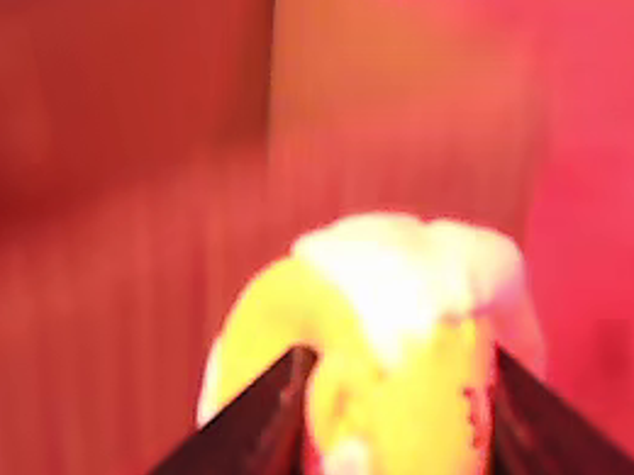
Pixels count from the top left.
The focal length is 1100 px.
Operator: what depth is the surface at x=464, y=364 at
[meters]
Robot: 0.107 m
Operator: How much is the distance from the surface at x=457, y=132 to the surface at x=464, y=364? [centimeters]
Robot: 13.0 cm
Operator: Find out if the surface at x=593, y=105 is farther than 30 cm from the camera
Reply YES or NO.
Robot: YES
